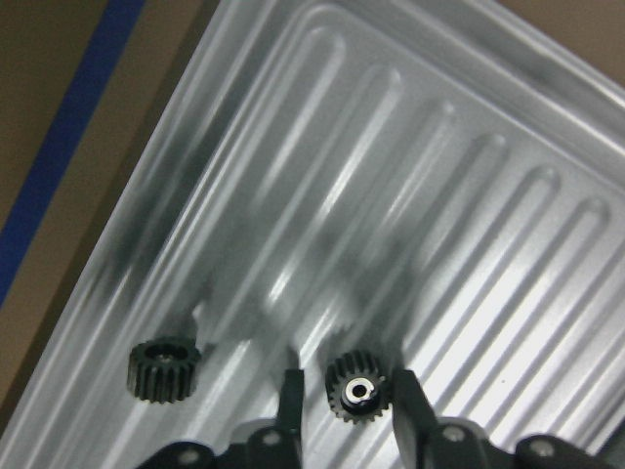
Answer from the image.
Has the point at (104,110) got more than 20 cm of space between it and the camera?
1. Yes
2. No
2. No
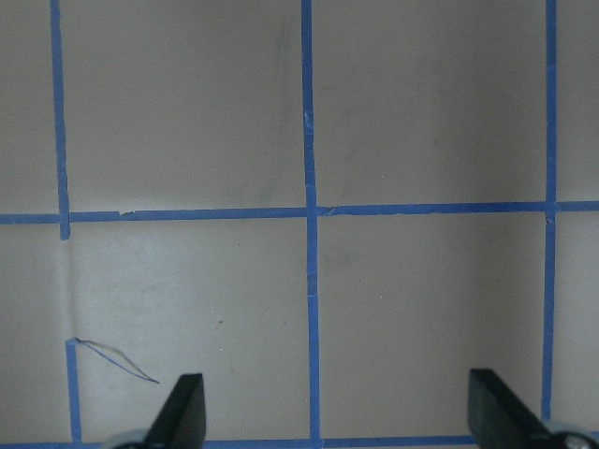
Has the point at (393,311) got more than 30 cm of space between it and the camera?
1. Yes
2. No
1. Yes
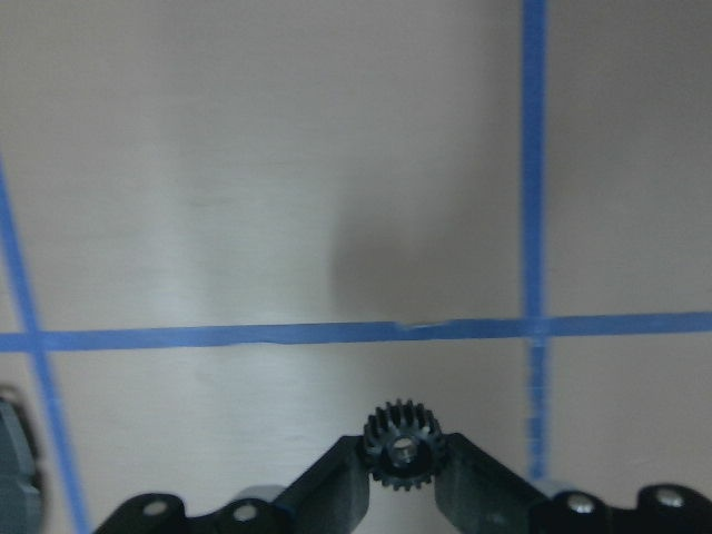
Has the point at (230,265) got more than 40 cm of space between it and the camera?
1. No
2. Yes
1. No
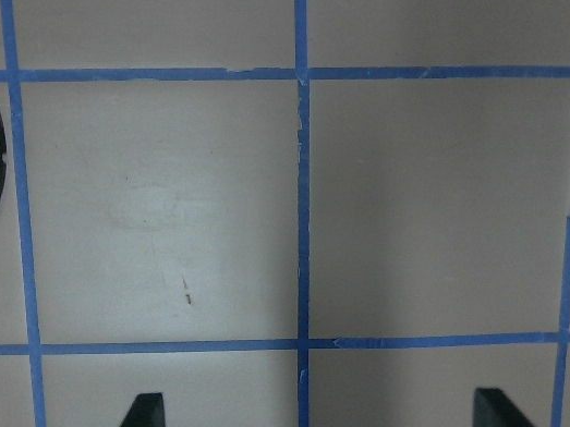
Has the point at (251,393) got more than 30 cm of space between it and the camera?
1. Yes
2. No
1. Yes
